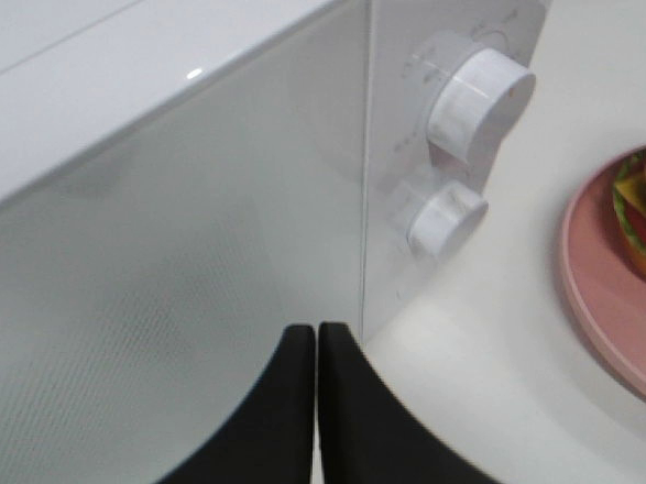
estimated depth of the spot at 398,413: 8 cm.
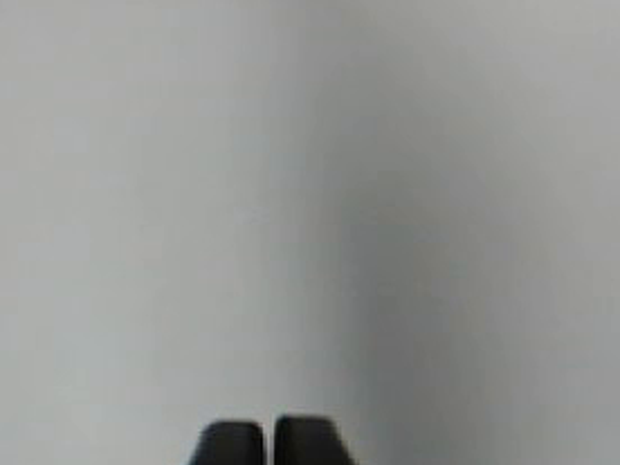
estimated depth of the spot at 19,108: 37 cm.
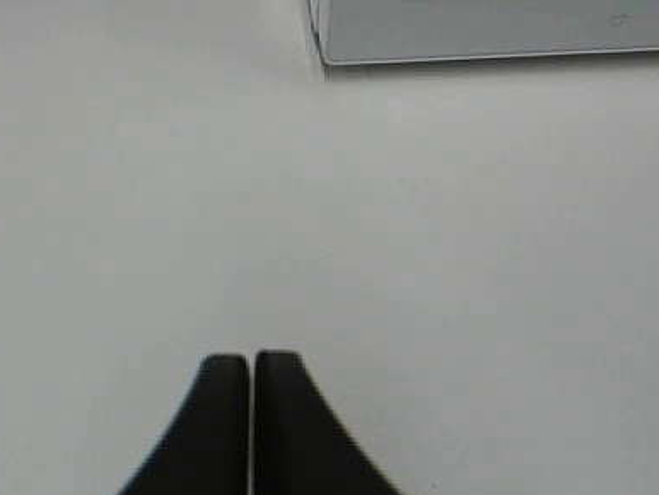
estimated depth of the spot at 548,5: 49 cm.
